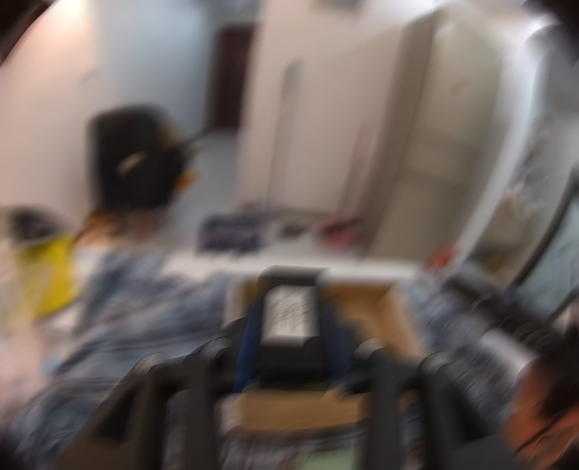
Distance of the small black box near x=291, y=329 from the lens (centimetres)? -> 9.3 cm.
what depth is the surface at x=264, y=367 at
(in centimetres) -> 7.5 cm.
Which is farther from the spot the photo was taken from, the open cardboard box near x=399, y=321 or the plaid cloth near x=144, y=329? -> The open cardboard box.
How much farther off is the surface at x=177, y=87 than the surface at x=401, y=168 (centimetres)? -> 116.2 cm.
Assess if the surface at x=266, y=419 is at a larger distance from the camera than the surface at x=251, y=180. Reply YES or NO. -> NO.
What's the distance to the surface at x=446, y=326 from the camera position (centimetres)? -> 27.4 cm.
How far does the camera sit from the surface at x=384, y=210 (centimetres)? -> 125.6 cm.
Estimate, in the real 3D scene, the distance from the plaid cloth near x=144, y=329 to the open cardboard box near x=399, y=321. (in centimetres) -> 34.3 cm.
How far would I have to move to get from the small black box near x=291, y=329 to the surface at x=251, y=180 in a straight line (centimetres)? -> 162.2 cm.
